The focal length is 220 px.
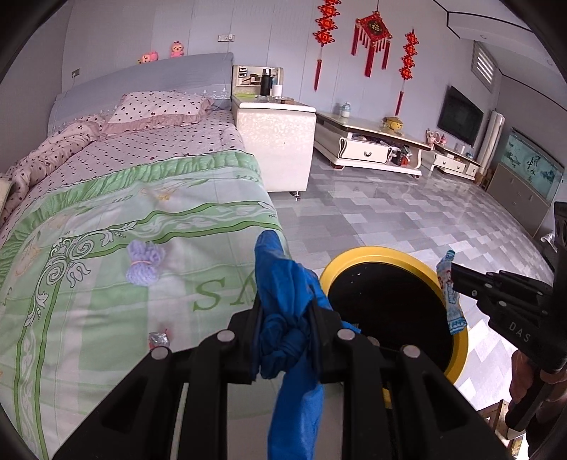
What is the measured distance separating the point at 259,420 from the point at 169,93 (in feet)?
6.258

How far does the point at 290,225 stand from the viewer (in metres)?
1.212

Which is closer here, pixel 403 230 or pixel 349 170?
pixel 403 230

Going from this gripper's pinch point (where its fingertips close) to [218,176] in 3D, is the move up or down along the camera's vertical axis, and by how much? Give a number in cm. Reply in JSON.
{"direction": "up", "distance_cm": 21.0}

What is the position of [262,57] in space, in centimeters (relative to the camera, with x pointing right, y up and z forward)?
(-21.3, 182.9, 159.1)

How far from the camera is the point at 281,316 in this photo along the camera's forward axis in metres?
0.097

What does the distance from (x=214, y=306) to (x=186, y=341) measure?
0.206 feet

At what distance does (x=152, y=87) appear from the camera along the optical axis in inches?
48.99

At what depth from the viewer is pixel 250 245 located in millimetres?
364

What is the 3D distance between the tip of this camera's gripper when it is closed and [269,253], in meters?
0.029

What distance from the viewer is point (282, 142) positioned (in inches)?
45.78

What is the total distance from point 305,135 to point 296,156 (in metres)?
0.142

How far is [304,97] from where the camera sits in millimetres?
1996

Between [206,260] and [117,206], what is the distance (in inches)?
13.80

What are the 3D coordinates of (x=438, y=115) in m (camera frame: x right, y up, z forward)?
(2.476, 2.019, 2.383)

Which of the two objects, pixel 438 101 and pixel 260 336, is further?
pixel 438 101

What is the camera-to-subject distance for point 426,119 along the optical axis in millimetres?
2427

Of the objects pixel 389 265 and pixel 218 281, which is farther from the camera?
pixel 389 265

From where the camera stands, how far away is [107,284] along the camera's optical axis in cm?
27.4

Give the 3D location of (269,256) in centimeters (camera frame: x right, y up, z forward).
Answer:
(-0.8, -0.9, 12.2)

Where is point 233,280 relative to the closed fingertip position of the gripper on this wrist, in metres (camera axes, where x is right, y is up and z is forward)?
(-0.072, -0.022, 0.176)

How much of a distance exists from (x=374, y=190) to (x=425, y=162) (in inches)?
78.57

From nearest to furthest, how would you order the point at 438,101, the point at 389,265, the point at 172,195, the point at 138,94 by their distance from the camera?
the point at 389,265, the point at 172,195, the point at 138,94, the point at 438,101

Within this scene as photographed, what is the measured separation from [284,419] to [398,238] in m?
1.384

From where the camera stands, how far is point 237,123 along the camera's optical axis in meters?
1.041

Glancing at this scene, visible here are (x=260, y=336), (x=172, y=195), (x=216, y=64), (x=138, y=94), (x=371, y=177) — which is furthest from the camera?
(x=371, y=177)

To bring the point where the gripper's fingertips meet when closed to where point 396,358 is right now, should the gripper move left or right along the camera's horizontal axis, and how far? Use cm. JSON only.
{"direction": "right", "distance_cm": 4.3}
